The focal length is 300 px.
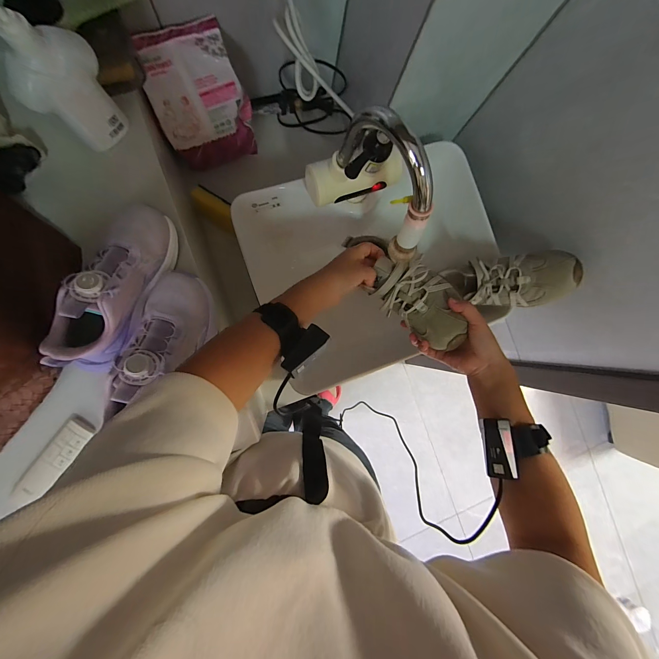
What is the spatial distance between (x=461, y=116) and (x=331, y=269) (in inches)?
19.03

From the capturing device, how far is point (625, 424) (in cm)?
151.3

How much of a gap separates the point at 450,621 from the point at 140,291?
1.529ft

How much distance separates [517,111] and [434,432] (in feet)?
4.264

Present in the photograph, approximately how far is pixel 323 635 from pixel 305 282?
0.342 meters

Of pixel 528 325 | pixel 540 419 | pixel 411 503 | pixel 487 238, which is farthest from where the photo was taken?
pixel 540 419

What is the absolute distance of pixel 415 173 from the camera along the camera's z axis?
0.315 metres

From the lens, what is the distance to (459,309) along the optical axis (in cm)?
43.8

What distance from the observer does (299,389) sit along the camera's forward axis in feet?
1.789

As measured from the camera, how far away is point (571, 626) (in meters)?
0.245

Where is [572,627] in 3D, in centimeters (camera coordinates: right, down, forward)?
(20.0, 24.5, 24.4)

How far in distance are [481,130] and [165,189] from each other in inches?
24.04

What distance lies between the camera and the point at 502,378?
413 millimetres

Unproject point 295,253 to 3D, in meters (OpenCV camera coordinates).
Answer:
(-0.074, -0.162, 0.636)

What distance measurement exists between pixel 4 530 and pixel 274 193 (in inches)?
21.33

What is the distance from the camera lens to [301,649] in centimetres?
18.8

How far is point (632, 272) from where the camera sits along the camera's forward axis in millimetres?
446

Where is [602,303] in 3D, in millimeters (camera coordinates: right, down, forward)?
(463, -44, 504)

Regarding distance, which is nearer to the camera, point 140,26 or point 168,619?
point 168,619

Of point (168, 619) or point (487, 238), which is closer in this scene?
point (168, 619)

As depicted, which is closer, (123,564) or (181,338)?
(123,564)

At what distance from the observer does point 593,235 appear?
481mm

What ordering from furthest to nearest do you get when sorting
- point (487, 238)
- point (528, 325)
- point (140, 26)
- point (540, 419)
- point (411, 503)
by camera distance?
1. point (540, 419)
2. point (411, 503)
3. point (528, 325)
4. point (487, 238)
5. point (140, 26)
